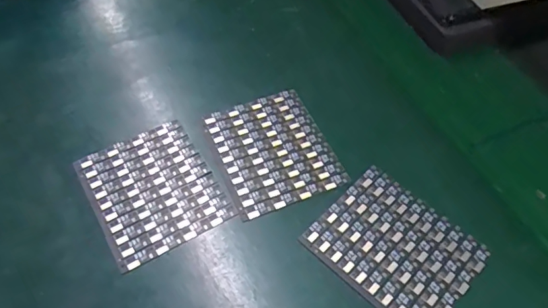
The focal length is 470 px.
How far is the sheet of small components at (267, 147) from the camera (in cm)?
35.7
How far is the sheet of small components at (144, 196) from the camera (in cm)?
33.5
